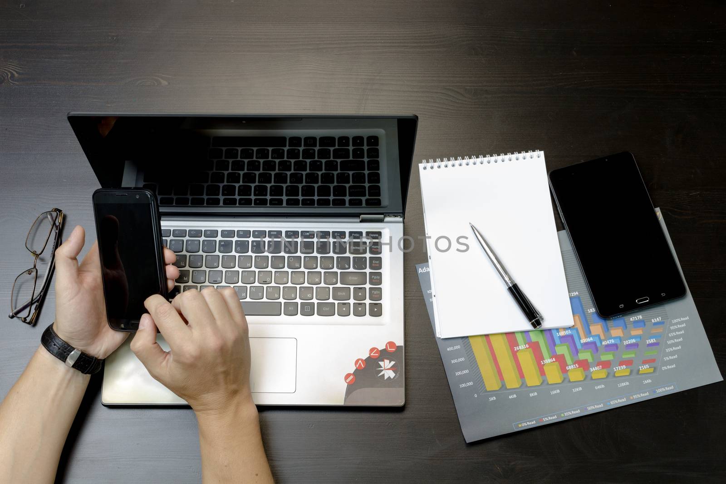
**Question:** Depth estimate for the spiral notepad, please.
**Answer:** 0.663 m

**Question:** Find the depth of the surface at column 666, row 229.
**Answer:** 0.680 m

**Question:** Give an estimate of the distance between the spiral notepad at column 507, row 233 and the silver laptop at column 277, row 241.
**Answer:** 0.259 m

